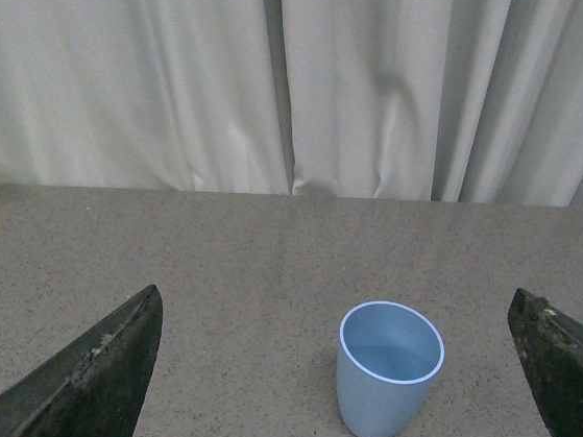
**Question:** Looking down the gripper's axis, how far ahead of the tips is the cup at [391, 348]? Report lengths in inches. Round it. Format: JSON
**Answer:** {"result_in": 7}

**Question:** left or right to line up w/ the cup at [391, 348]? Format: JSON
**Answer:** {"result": "right"}

